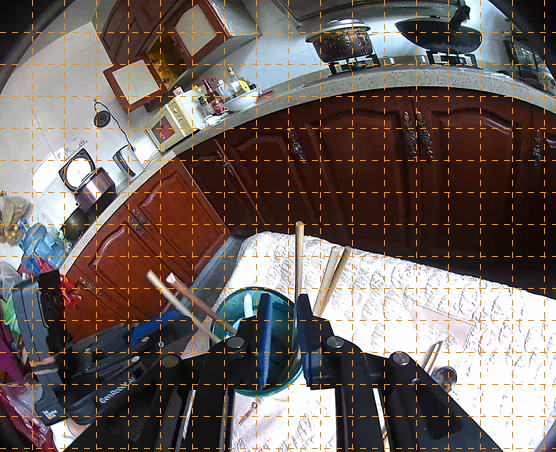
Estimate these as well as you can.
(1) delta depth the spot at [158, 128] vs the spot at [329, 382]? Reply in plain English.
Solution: Compared with the spot at [329, 382], the spot at [158, 128] is farther from the lens by 113.6 cm.
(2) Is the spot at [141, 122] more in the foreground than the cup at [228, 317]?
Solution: No
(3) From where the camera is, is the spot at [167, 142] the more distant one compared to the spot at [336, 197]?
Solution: Yes
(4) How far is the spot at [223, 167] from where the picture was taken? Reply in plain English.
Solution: The camera is separated from the spot at [223, 167] by 98.2 cm.
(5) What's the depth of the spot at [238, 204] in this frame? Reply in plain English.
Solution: The distance from the camera to the spot at [238, 204] is 118.1 cm.
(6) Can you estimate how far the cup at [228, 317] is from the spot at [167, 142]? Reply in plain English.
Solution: distance from the spot at [167, 142] to the cup at [228, 317] is roughly 153.8 cm
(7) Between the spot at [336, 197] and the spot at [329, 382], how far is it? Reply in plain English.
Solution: The distance from the spot at [329, 382] to the spot at [336, 197] is 81.2 cm.
